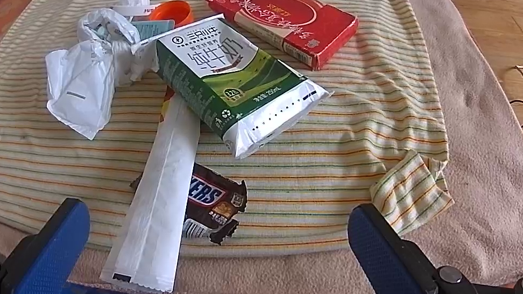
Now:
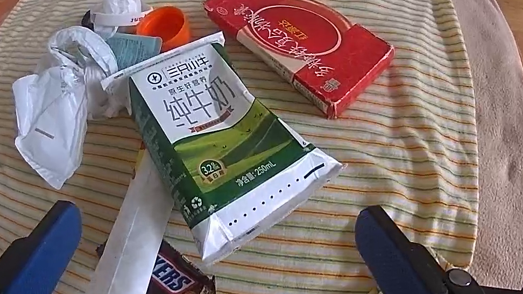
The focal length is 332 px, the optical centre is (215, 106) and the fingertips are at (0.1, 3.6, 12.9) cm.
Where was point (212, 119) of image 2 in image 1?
[227, 65]
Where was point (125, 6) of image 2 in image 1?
[139, 0]
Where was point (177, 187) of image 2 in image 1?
[208, 106]
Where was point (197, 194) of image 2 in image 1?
[226, 108]
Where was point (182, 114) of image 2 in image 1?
[203, 62]
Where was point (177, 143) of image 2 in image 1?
[204, 77]
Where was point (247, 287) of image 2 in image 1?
[269, 194]
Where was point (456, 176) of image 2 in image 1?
[421, 102]
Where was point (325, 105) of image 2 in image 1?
[309, 58]
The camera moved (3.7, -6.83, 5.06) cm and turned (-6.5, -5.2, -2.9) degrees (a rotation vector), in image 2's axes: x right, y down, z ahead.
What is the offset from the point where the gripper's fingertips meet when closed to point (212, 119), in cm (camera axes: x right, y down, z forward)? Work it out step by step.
In image 1: (227, 65)
Lens distortion: small
Corrected for the turn = (227, 65) rotated by (6.5, 5.2, 2.9) degrees = (261, 27)
Parallax in y = 27 - 119 = -92 px
Pixels from centre = 27 - 106 = -79 px
Depth = (focal length * move down - pixels from centre * move ahead) / parallax = (332 * (-6.83) - (-79) * 5.06) / (-92) = (-2267.56 - (-399.74)) / (-92) = -1867.82 / (-92) = 20.3 cm
Right of the camera = (x - centre x) * depth / focal length = (212 - 215) * 20.3 / 332 = -0.2 cm
Down from the camera = (y - centre y) * depth / focal length = (119 - 106) * 20.3 / 332 = 0.8 cm
From the fingertips = (right, down, depth) - fingertips = (-0.2, 0.8, 20.3) - (0.1, 3.6, 12.9) = (-0.3, -2.8, 7.4) cm
Between the fingers? no
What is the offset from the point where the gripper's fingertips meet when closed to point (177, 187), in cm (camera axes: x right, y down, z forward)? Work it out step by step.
In image 1: (208, 106)
Lens distortion: small
Corrected for the turn = (208, 106) rotated by (6.5, 5.2, 2.9) degrees = (239, 69)
Parallax in y = 69 - 187 = -118 px
Pixels from centre = 69 - 106 = -37 px
Depth = (focal length * move down - pixels from centre * move ahead) / parallax = (332 * (-6.83) - (-37) * 5.06) / (-118) = (-2267.56 - (-187.22)) / (-118) = -2080.34 / (-118) = 17.6 cm
Right of the camera = (x - centre x) * depth / focal length = (177 - 215) * 17.6 / 332 = -2.0 cm
Down from the camera = (y - centre y) * depth / focal length = (187 - 106) * 17.6 / 332 = 4.3 cm
From the fingertips = (right, down, depth) - fingertips = (-2.0, 4.3, 17.6) - (0.1, 3.6, 12.9) = (-2.1, 0.7, 4.7) cm
Between the fingers? no
